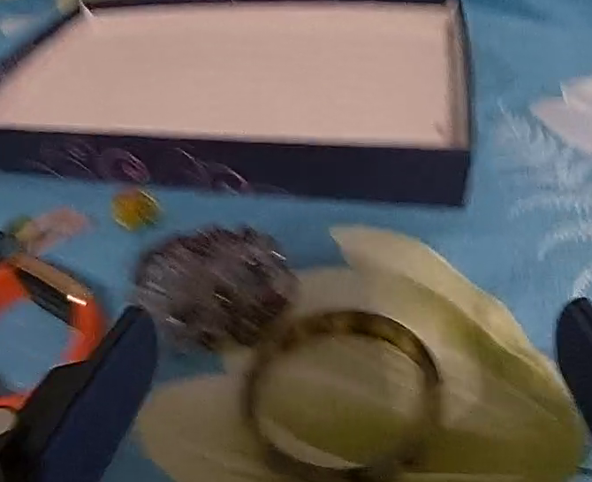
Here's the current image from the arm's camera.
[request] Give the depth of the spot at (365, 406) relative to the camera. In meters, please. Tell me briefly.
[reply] Depth: 0.164 m.
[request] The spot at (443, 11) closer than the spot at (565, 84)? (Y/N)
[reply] N.
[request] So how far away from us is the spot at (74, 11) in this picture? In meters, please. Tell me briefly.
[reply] Estimated at 0.383 m.
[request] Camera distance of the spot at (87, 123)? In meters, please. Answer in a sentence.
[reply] I'd estimate 0.299 m.
